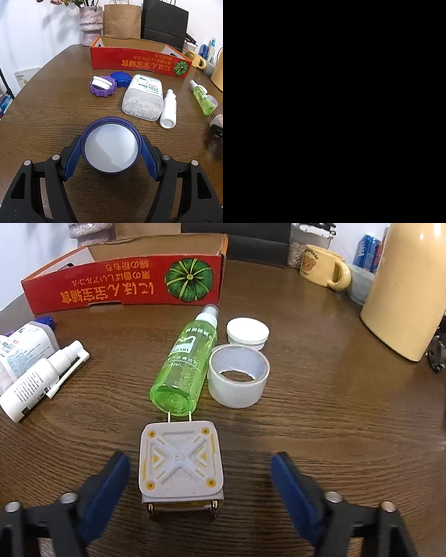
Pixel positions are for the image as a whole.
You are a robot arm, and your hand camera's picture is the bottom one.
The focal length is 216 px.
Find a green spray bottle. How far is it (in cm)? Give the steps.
Position in the image: (183, 364)
Endpoints: (169, 352), (207, 369)
Apparent size = √((207 - 169)² + (369 - 352)²) = 42 px
Real size ≈ 3.0 cm
Distance from the camera = focal length × real size / apparent size = 216 × 3.0 / 42 = 15.4 cm
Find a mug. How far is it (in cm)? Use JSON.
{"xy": [323, 266], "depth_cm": 32.9}
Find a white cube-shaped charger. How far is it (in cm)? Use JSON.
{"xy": [182, 464], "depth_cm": 9.5}
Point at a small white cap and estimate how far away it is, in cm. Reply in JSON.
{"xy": [247, 332], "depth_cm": 19.2}
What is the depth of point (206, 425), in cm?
10.9
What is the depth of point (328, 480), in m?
0.117
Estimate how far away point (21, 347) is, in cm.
14.4
